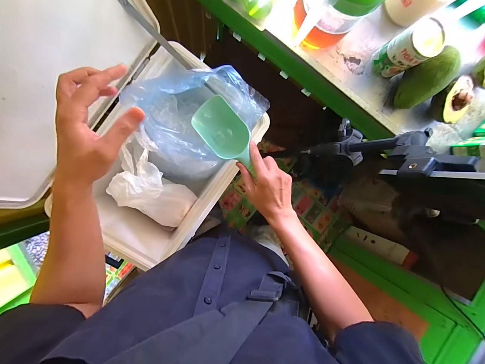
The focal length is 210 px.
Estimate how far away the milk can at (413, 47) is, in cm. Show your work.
Edge pixels: (375, 73), (443, 27)
Real span ≈ 17.5 cm
Span in pixels = √((443 - 375)² + (73 - 27)²) = 82 px
Depth = focal length × real span / span in pixels = 210 × 17.5 / 82 = 44.8 cm
